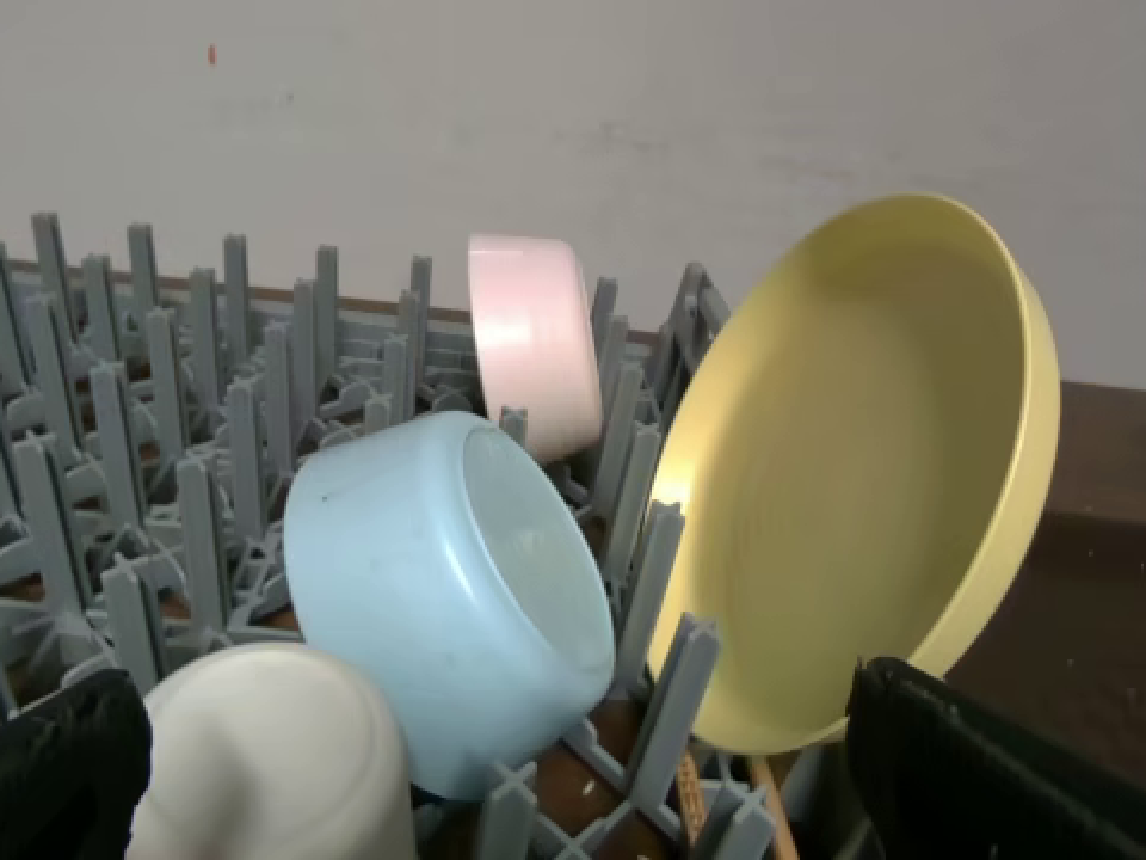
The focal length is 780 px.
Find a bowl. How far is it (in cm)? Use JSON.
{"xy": [853, 469], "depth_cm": 25.5}
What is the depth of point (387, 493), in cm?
20.6
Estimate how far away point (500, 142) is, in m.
0.552
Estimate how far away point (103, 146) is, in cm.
55.7
